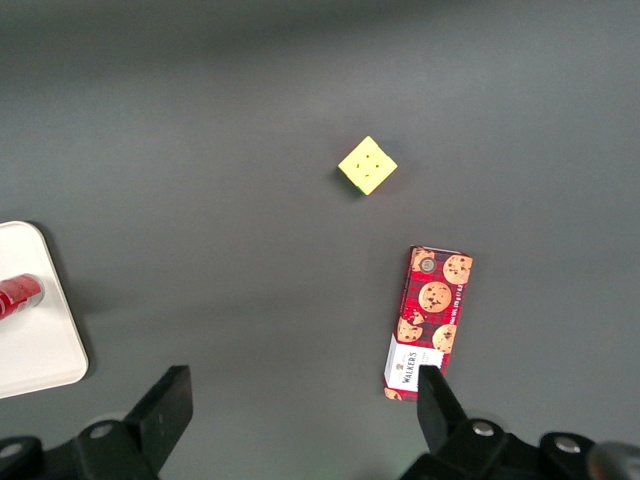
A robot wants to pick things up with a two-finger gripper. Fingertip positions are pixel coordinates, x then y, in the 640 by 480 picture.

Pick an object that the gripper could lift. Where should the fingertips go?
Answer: [[345, 186], [384, 146]]

